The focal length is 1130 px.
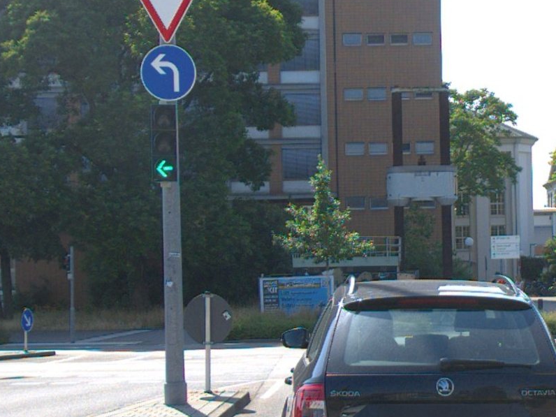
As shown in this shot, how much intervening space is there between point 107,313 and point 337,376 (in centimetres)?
4856

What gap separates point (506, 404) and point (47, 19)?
47.0 metres

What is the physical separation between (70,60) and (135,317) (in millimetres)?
11714

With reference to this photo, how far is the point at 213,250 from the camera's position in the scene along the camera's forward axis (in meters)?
52.3

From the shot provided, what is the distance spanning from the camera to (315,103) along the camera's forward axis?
79099 mm

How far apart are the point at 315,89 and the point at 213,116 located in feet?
79.9

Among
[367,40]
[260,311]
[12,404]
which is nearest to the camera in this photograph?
[12,404]

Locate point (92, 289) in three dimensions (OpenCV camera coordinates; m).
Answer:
(-10.16, 4.29, 63.77)

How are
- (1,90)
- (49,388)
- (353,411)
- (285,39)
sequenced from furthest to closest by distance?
1. (285,39)
2. (1,90)
3. (49,388)
4. (353,411)

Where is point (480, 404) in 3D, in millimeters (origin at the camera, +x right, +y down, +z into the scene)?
(988, 910, 5412)

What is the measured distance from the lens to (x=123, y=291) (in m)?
62.9

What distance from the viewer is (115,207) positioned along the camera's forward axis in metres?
50.8

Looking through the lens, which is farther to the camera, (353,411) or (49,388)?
(49,388)

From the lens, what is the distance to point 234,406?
1242 centimetres

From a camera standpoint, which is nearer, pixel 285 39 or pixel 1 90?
pixel 1 90

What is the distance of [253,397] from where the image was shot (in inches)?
549

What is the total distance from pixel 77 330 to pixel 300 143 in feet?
104

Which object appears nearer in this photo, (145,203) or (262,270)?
(145,203)

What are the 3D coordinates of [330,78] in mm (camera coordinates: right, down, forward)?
(3635, -8563, 78840)

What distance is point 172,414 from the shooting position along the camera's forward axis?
11.6m

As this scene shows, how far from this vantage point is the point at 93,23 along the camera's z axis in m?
51.2

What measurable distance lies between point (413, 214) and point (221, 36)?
18.8 m

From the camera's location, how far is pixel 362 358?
5.55 m
